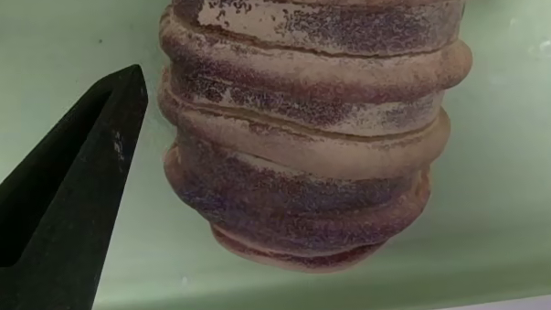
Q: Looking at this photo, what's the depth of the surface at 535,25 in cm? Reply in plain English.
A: The surface at 535,25 lies at roughly 14.8 cm from the camera.
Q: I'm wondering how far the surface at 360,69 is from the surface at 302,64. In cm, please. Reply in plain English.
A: Measured in 3D, the distance from the surface at 302,64 to the surface at 360,69 is 1.1 cm.
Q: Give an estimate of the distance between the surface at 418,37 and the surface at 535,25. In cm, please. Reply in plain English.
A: The distance from the surface at 418,37 to the surface at 535,25 is 5.4 cm.
